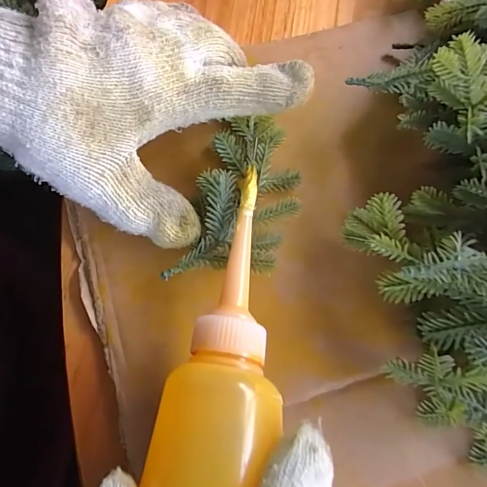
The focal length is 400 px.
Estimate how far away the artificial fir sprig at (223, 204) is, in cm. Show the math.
Edge pixels: (273, 118), (163, 279)
Real span ≈ 10.1 cm
Span in the image = √((273 − 163)² + (279 − 118)²) = 195 px
Distance from the camera = focal length × real span ÷ span in the image = 400 × 10.1 ÷ 195 = 20.7 cm
